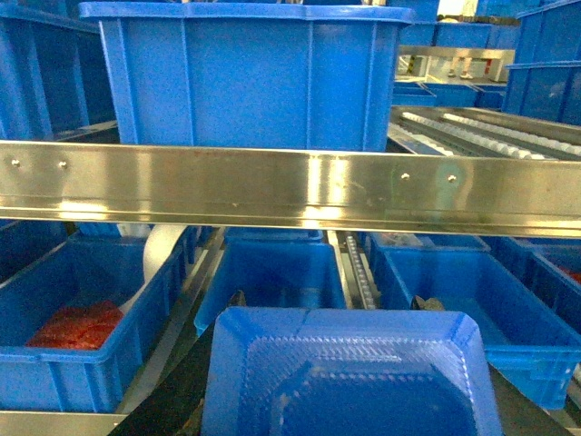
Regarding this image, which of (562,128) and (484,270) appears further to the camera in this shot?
(484,270)

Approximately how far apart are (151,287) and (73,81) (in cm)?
50.1

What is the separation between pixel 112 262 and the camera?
43.21 inches

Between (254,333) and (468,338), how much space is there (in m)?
0.037

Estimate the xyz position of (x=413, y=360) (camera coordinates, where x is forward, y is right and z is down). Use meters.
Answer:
(0.062, 0.019, 0.023)

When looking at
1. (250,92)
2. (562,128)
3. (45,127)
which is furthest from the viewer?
(562,128)

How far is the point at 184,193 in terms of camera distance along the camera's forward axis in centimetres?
43.3

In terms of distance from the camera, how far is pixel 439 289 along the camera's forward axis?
1.150 metres

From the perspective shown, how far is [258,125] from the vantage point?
41.8 centimetres

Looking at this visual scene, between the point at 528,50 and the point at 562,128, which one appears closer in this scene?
the point at 562,128

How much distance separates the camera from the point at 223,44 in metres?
0.383

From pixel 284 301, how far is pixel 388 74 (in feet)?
2.718

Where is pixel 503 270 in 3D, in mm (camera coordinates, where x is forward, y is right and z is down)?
(1016, 569, 121)

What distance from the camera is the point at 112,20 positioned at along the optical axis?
375 mm

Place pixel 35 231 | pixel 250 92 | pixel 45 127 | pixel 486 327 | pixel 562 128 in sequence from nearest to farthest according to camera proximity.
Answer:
pixel 250 92 < pixel 45 127 < pixel 562 128 < pixel 486 327 < pixel 35 231

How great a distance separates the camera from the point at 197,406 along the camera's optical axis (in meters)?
0.063

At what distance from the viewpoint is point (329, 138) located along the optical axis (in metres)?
0.426

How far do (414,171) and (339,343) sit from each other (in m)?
0.401

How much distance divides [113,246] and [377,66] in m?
0.961

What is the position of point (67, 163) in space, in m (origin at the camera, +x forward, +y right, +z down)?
(0.415, -0.263, -0.073)

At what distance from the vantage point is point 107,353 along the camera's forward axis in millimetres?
650

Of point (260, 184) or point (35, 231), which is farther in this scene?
point (35, 231)

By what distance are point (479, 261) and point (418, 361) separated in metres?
1.181
